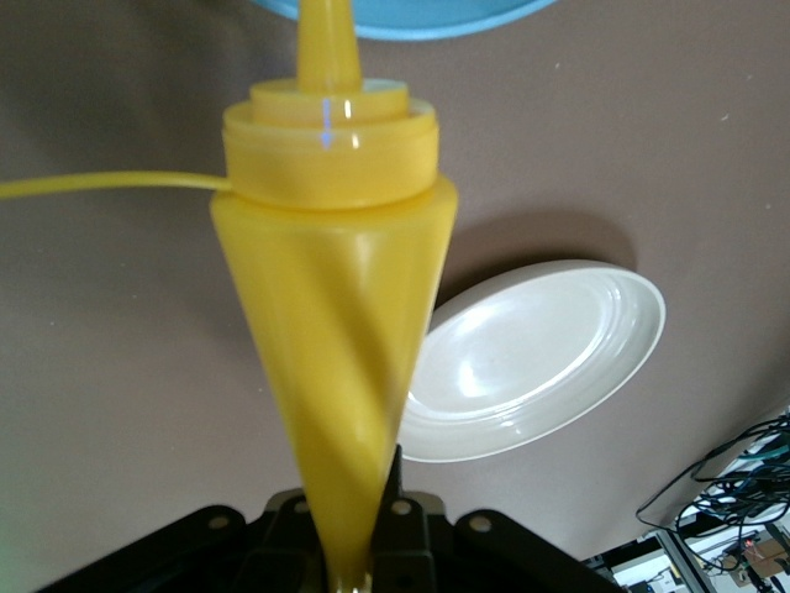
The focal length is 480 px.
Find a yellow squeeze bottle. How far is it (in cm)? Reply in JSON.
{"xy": [333, 221], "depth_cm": 8.0}
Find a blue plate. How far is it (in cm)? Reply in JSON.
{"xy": [383, 19], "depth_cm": 13.9}
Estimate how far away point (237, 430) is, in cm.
30.8
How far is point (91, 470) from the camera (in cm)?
29.2
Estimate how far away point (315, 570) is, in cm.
10.2
